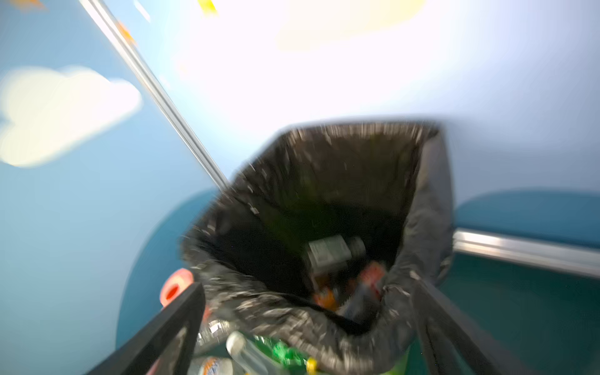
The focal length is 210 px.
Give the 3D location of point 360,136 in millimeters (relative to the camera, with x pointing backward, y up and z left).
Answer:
(-361, 59, -102)

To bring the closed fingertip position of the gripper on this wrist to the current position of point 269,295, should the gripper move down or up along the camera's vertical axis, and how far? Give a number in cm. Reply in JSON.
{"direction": "down", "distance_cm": 5.4}

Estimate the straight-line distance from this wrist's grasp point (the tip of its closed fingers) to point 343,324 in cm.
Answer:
9.9

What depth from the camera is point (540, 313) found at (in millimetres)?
392

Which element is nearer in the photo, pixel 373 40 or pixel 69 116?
pixel 373 40

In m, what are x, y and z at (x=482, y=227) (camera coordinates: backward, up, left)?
(-0.456, -0.112, -0.396)

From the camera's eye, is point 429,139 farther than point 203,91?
No

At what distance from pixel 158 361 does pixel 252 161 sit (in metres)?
0.321

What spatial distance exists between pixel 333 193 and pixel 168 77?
554 mm

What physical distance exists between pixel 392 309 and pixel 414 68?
318 millimetres

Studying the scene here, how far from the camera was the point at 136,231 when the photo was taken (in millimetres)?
638

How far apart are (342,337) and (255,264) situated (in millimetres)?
248

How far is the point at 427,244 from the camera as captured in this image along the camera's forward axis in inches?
7.04

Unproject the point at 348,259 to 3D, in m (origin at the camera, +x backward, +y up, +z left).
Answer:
(-0.460, -0.179, -0.105)

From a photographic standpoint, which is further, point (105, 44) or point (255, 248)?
point (105, 44)

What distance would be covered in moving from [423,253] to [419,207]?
4.6 cm

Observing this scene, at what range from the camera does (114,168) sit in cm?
58.6

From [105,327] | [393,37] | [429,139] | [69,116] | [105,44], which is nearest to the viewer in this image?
[429,139]

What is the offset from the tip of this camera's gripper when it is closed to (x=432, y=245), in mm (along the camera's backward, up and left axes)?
(-84, -8, -113)

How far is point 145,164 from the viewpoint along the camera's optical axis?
25.35 inches

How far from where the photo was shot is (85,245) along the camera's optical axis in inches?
21.62

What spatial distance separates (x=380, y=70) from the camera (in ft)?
1.137

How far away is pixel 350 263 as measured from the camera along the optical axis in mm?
464

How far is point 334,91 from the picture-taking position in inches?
15.92

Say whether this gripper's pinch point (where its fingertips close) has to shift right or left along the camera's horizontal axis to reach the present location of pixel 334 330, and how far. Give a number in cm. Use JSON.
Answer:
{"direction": "right", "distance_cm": 2.7}

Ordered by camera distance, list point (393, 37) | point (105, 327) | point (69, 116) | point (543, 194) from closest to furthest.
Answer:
point (393, 37)
point (543, 194)
point (69, 116)
point (105, 327)

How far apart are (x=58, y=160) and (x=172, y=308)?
0.684 meters
